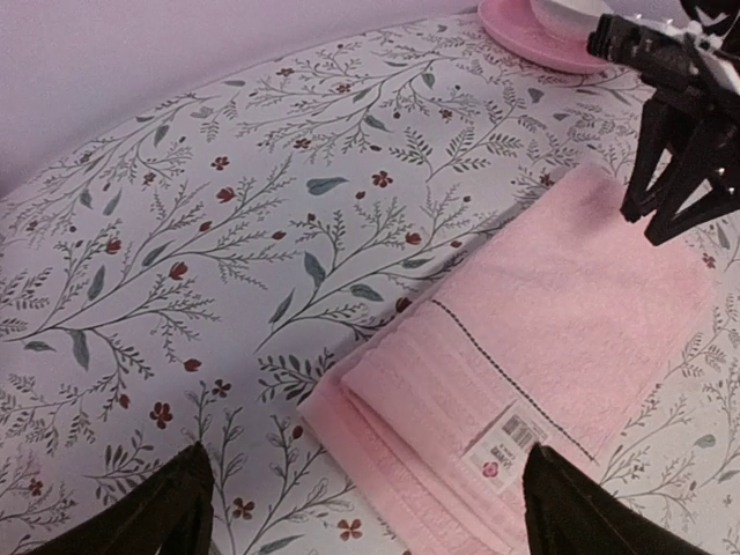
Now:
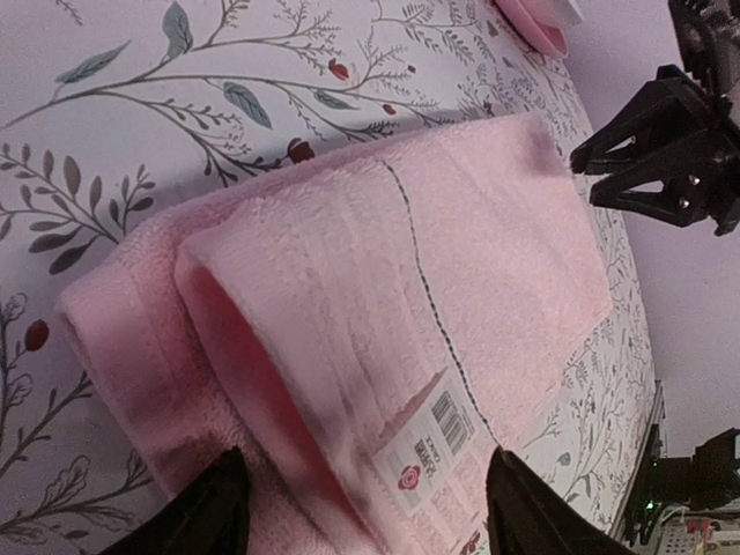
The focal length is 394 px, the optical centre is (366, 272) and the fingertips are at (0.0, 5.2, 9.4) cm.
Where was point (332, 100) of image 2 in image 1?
[414, 262]
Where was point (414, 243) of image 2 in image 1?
[468, 336]
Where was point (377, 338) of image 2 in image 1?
[452, 395]
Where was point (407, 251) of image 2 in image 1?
[463, 343]
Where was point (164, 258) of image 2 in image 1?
[337, 387]
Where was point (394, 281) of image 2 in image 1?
[458, 362]
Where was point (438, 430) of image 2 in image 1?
[510, 439]
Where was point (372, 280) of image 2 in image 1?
[440, 367]
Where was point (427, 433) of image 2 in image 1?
[500, 442]
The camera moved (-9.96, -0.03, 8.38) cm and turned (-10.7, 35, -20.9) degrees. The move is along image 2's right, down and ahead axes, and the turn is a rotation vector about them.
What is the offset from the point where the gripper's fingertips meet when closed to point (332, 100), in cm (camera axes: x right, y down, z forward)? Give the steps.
Match in image 1: (414, 262)
Lens distortion: small
Without the rotation = (414, 262) rotated by (10.7, -35, 20.9) degrees = (176, 152)
Disparity in x = 176 − 332 = -156 px
Pixels from centre = 176 − 366 = -190 px
Depth = (focal length × move right − pixels from centre × move ahead) ÷ disparity = (394 × (-9.96) − (-190) × 8.38) ÷ (-156) = (-3924.24 − (-1592.2)) ÷ (-156) = -2332.04 ÷ (-156) = 14.9 cm
Right of the camera ≈ -1.4 cm
Down from the camera ≈ -7.0 cm
Offset = (right, down, depth) − fingertips = (-1.4, -7.0, 14.9) − (0.0, 5.2, 9.4) = (-1.4, -12.2, 5.5) cm
Between the fingers? no
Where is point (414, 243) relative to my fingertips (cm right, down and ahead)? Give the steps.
Match in image 1: (468, 336)
Lens distortion: small
Without the rotation = (468, 336) rotated by (10.7, -35, 20.9) degrees = (207, 249)
Disparity in x = 207 − 414 = -207 px
Pixels from centre = 207 − 366 = -159 px
Depth = (focal length × move right − pixels from centre × move ahead) ÷ disparity = (394 × (-9.96) − (-159) × 8.38) ÷ (-207) = (-3924.24 − (-1332.42)) ÷ (-207) = -2591.82 ÷ (-207) = 12.5 cm
Right of the camera = (x − centre x) × depth ÷ focal length = (414 − 366) × 12.5 ÷ 394 = 1.5 cm
Down from the camera = (y − centre y) × depth ÷ focal length = (243 − 272) × 12.5 ÷ 394 = -0.9 cm
Offset = (right, down, depth) − fingertips = (1.5, -0.9, 12.5) − (0.0, 5.2, 9.4) = (1.5, -6.1, 3.1) cm
Between the fingers? no
